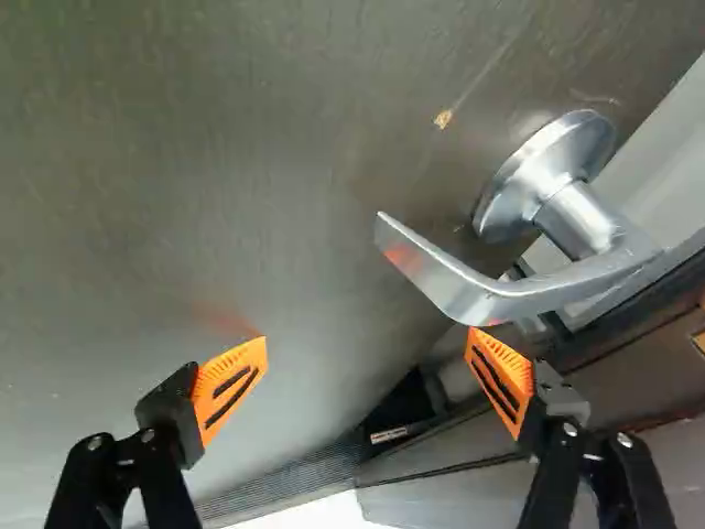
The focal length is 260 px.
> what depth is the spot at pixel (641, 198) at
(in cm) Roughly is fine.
39
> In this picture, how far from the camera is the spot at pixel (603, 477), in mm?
99
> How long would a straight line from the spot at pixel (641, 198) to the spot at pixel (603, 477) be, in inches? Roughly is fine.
19
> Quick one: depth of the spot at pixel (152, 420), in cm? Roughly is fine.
10
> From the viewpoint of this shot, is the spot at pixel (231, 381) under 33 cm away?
Yes.
